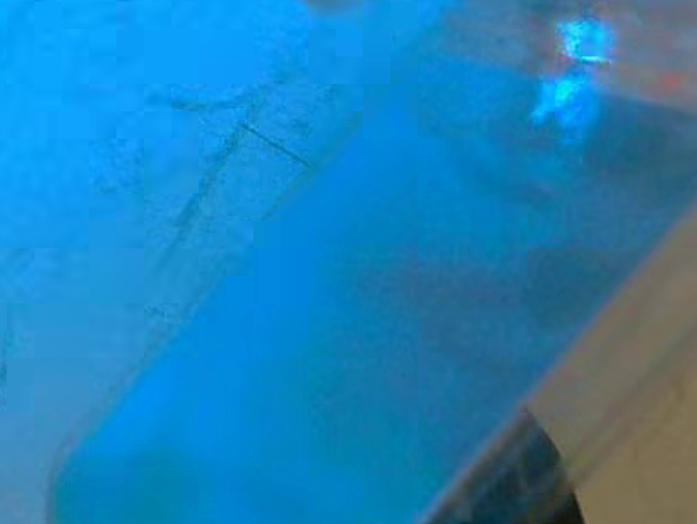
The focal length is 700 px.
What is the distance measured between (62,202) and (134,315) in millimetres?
27

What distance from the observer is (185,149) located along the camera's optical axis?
0.430 feet

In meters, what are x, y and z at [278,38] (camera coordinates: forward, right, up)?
(0.123, -0.013, 0.041)

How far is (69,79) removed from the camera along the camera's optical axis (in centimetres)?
12.3

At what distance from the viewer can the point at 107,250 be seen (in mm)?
137

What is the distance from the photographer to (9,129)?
0.125 m

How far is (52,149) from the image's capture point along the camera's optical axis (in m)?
0.128

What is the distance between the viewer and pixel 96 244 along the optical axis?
0.136 m

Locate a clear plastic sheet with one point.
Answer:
(411, 341)

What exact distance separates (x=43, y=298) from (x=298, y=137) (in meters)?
0.062

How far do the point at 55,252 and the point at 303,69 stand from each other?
6.2 cm

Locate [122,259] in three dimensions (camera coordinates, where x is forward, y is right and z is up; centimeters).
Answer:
(13.8, -4.6, 0.1)

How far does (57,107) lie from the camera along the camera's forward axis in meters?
0.125

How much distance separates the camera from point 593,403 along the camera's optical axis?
12.3 cm
